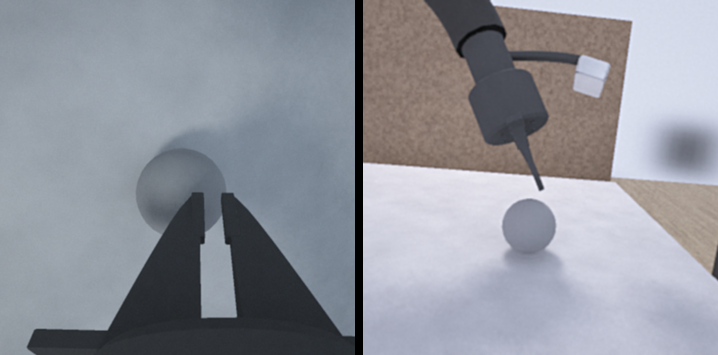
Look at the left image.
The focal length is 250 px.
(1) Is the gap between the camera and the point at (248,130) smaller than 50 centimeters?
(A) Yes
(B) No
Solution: (A)
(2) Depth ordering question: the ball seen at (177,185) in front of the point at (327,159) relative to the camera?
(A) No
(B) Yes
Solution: (B)
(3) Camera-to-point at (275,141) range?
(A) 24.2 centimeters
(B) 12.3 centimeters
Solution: (A)
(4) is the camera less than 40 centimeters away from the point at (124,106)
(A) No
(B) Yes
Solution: (B)
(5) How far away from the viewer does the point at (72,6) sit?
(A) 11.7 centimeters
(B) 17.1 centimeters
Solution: (B)
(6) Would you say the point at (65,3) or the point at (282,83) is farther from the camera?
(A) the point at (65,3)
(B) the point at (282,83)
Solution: (B)
